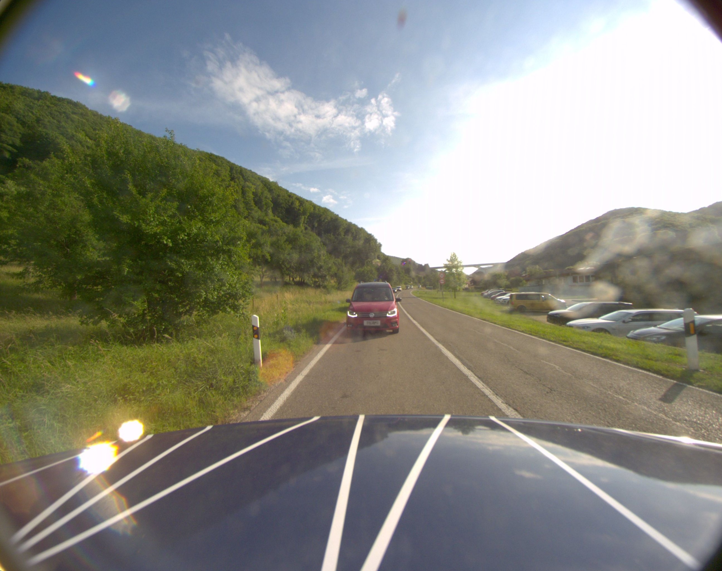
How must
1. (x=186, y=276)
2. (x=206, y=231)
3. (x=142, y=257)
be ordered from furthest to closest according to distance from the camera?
1. (x=206, y=231)
2. (x=142, y=257)
3. (x=186, y=276)

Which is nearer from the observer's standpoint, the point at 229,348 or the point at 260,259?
the point at 229,348

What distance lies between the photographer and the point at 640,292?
2447 centimetres

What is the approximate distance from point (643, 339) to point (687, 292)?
20.4 metres

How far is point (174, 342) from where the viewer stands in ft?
26.5

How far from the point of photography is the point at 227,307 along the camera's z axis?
8.62 meters

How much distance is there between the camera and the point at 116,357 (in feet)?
19.7

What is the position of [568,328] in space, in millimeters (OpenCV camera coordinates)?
(9255, 1822, 11396)

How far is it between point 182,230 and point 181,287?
7.46ft

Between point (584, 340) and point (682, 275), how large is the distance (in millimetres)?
25195

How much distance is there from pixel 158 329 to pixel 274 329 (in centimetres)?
341

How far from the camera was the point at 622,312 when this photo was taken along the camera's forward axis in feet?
39.9

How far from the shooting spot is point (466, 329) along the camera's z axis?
9732 mm

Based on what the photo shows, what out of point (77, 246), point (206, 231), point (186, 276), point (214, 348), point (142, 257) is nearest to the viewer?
point (214, 348)

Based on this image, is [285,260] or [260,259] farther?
[285,260]

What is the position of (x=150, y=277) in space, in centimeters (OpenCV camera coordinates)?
(-594, -31, 712)

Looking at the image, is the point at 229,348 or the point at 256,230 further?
the point at 256,230

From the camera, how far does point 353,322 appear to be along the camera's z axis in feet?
26.0

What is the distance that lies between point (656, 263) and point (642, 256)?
4.12 feet

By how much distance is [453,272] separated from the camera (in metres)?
41.9

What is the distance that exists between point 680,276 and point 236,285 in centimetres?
3626

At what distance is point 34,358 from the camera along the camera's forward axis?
210 inches

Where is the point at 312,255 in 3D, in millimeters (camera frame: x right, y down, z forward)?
(-7034, -4612, 35347)
